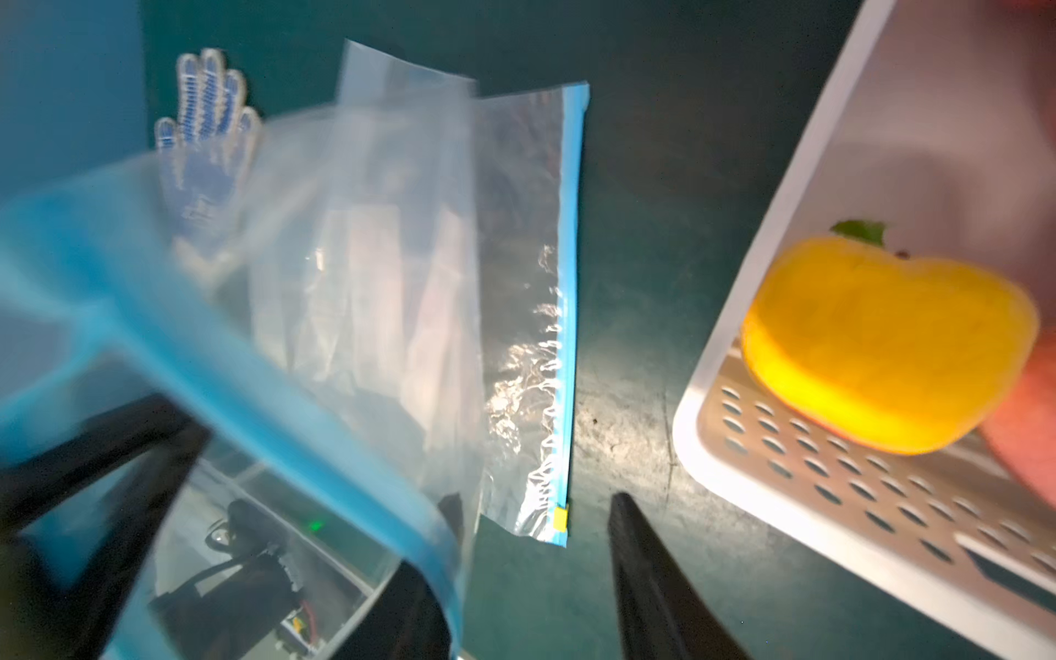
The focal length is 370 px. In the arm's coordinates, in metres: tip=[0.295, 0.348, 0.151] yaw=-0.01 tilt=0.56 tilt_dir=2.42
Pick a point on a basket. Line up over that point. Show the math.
Basket: at (929, 523)
Going straight down, the gripper lands at: (628, 382)
Gap right in the picture ≈ 0.109 m
Gap up in the picture ≈ -0.018 m
Picture right, in the arm's axes = (cos(yaw), sin(yaw)) = (cos(-0.01), sin(-0.01)) = (1.000, -0.010)
Picture up, in the arm's axes = (-sin(yaw), cos(yaw)) = (0.010, 1.000)
Move = gap right · picture right + gap up · picture up = 0.109 · (1.000, -0.010) + (-0.018) · (0.010, 1.000) = (0.109, -0.019) m
Goal = tip + move = (0.295, 0.348) + (0.109, -0.019) = (0.404, 0.329) m
Distance to move = √(0.109² + (-0.019)²) = 0.111 m
Already lined up (within 0.02 m)? 0.111 ≥ 0.02, so no
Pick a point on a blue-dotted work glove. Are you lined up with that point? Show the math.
Blue-dotted work glove: at (207, 143)
Going straight down, the gripper lands at: (628, 382)
Gap right in the picture ≈ -0.395 m
Gap up in the picture ≈ 0.168 m
Picture right, in the arm's axes = (cos(yaw), sin(yaw)) = (cos(-0.01), sin(-0.01)) = (1.000, -0.010)
Picture up, in the arm's axes = (-sin(yaw), cos(yaw)) = (0.010, 1.000)
Move = gap right · picture right + gap up · picture up = -0.395 · (1.000, -0.010) + 0.168 · (0.010, 1.000) = (-0.393, 0.172) m
Goal = tip + move = (0.295, 0.348) + (-0.393, 0.172) = (-0.098, 0.520) m
Distance to move = √((-0.393)² + 0.172²) = 0.429 m
Lined up (within 0.02 m)? 0.429 ≥ 0.02, so no
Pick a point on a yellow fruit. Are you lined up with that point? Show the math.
Yellow fruit: at (885, 342)
Going straight down, the gripper lands at: (628, 382)
Gap right in the picture ≈ 0.088 m
Gap up in the picture ≈ 0.041 m
Picture right, in the arm's axes = (cos(yaw), sin(yaw)) = (cos(-0.01), sin(-0.01)) = (1.000, -0.010)
Picture up, in the arm's axes = (-sin(yaw), cos(yaw)) = (0.010, 1.000)
Move = gap right · picture right + gap up · picture up = 0.088 · (1.000, -0.010) + 0.041 · (0.010, 1.000) = (0.088, 0.040) m
Goal = tip + move = (0.295, 0.348) + (0.088, 0.040) = (0.383, 0.388) m
Distance to move = √(0.088² + 0.040²) = 0.097 m
Lined up (within 0.02 m)? 0.097 ≥ 0.02, so no
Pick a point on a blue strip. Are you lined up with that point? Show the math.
Blue strip: at (577, 92)
Going straight down, the gripper lands at: (628, 382)
Gap right in the picture ≈ -0.030 m
Gap up in the picture ≈ 0.150 m
Picture right, in the arm's axes = (cos(yaw), sin(yaw)) = (cos(-0.01), sin(-0.01)) = (1.000, -0.010)
Picture up, in the arm's axes = (-sin(yaw), cos(yaw)) = (0.010, 1.000)
Move = gap right · picture right + gap up · picture up = -0.030 · (1.000, -0.010) + 0.150 · (0.010, 1.000) = (-0.028, 0.150) m
Goal = tip + move = (0.295, 0.348) + (-0.028, 0.150) = (0.267, 0.498) m
Distance to move = √((-0.028)² + 0.150²) = 0.153 m
Lined up (within 0.02 m)? 0.153 ≥ 0.02, so no
